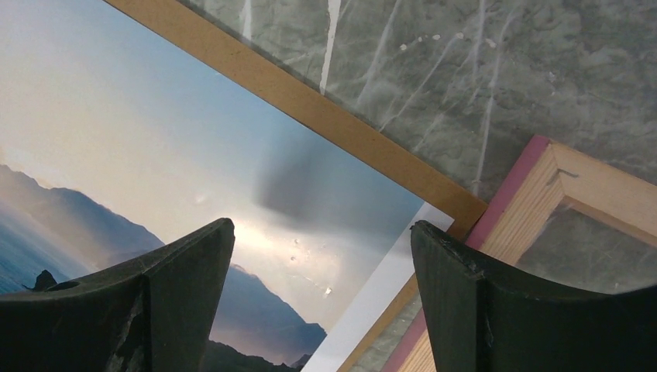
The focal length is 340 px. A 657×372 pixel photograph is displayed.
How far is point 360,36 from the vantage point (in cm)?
14.1

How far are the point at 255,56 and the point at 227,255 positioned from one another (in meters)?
0.089

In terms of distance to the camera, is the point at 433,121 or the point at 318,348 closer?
the point at 433,121

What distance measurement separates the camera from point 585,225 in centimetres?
13.9

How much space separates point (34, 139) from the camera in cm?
19.9

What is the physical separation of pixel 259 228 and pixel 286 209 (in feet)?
0.065

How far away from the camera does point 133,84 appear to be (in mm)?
172

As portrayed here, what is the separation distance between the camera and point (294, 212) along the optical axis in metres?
0.170

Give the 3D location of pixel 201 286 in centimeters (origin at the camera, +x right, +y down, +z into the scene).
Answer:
(-4.5, 3.5, 11.4)

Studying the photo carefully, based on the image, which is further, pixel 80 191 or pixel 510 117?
pixel 80 191

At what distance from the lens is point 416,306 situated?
16.8cm

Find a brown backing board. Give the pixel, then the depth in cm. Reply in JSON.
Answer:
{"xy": [310, 105], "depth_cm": 15.3}

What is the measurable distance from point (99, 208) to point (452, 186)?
0.201m

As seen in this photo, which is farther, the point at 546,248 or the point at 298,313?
the point at 298,313

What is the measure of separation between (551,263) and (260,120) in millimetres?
146

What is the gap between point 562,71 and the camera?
4.98 inches

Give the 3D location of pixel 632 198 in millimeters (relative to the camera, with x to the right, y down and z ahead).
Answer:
(106, 5, 118)

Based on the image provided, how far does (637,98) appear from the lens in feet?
0.404
